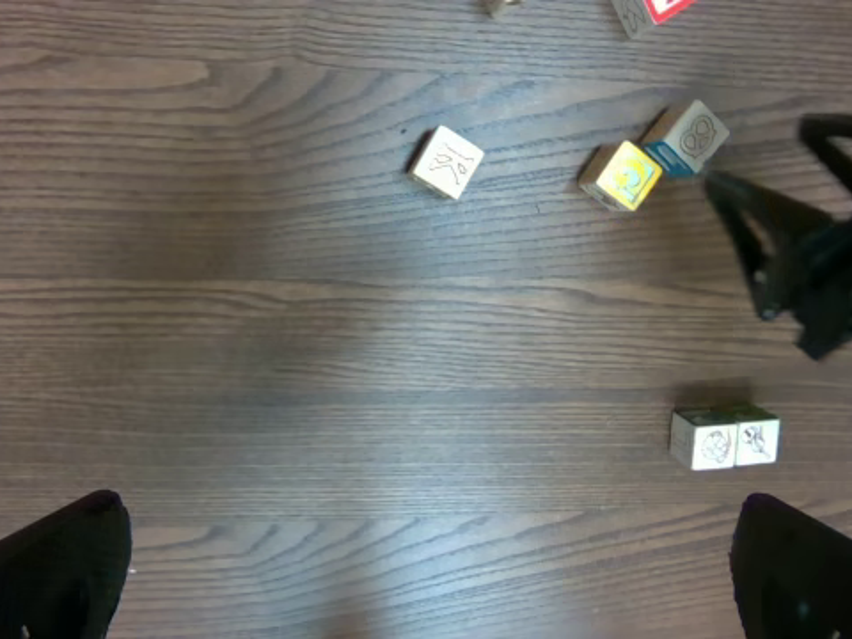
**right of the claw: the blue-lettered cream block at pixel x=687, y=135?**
yes

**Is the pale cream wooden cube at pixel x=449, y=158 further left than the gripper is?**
no

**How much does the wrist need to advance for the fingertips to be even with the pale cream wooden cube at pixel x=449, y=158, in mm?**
251 mm

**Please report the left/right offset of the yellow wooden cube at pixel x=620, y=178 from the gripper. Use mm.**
112 mm to the right

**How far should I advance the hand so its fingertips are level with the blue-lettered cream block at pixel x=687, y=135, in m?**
0.269 m

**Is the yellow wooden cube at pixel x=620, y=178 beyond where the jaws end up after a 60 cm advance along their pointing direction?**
no

